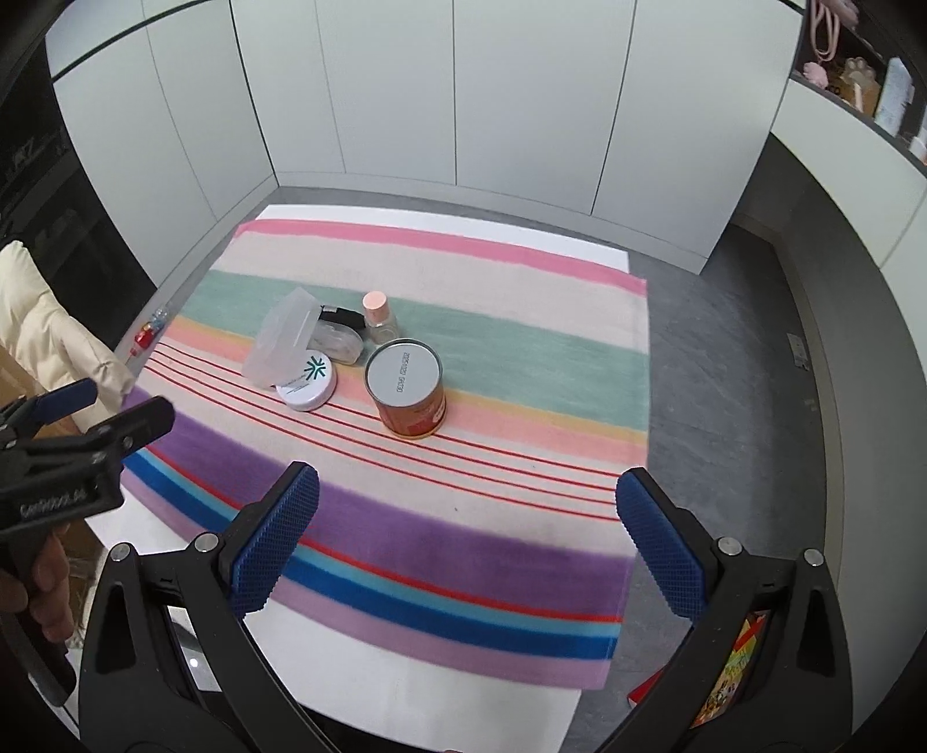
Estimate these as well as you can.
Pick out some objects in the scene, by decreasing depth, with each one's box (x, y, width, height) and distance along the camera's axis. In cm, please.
black plastic object: [319, 305, 47, 29]; 30.6 cm
translucent plastic container: [309, 321, 54, 44]; 29.8 cm
clear bottle: [362, 291, 38, 54]; 29.2 cm
white round container: [276, 350, 61, 61]; 28.7 cm
translucent plastic container: [242, 288, 80, 100]; 27.0 cm
metal tin can: [365, 339, 81, 99]; 24.4 cm
striped tablecloth: [123, 219, 526, 470]; 23.6 cm

